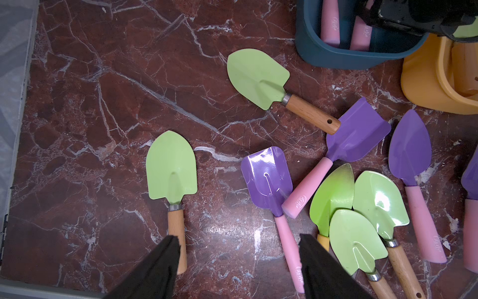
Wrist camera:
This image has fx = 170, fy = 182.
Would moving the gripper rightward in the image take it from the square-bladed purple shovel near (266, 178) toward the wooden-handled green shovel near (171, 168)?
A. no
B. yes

A

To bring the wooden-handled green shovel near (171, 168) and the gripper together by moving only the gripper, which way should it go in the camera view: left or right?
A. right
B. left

B

